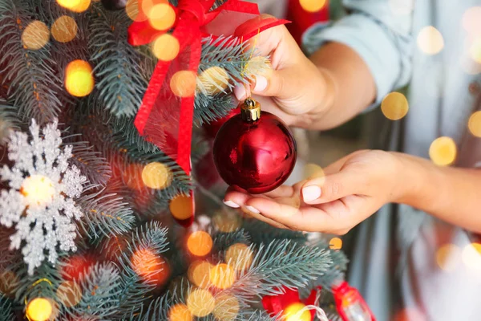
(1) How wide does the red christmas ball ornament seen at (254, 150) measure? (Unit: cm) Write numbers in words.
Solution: six centimetres
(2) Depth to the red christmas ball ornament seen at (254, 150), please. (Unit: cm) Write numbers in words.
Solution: forty-four centimetres
